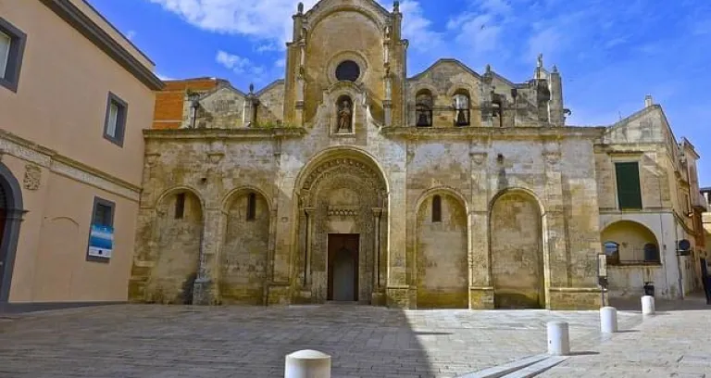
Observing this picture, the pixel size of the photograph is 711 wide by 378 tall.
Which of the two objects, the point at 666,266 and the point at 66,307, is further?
the point at 666,266

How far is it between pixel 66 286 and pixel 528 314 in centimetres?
1387

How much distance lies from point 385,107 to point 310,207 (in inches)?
228

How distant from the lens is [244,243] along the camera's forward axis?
1877 centimetres

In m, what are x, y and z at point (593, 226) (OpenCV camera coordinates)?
(8.34, 1.31, 17.25)

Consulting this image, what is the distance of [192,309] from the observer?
50.7ft

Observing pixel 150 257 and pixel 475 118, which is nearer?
pixel 150 257

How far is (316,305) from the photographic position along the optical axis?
17.5 m

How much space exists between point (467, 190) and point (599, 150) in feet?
40.1

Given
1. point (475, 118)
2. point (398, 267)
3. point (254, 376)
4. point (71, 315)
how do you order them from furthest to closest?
point (475, 118)
point (398, 267)
point (71, 315)
point (254, 376)

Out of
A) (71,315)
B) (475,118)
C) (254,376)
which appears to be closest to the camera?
(254,376)

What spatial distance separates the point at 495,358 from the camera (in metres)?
7.42

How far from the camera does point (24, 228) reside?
13.0 meters

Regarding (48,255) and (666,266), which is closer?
(48,255)

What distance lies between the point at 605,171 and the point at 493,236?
38.3 feet

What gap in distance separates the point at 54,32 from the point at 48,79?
4.55ft

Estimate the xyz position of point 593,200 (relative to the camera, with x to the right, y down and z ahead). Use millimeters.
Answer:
(8406, 408, 17391)

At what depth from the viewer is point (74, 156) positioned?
584 inches

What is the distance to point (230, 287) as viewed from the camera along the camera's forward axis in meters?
18.4

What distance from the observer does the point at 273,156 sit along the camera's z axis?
18828 mm

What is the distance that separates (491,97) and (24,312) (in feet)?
63.6

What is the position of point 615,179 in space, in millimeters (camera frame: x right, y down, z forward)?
(13650, -511, 25922)

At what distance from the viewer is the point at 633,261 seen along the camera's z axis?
2572 centimetres
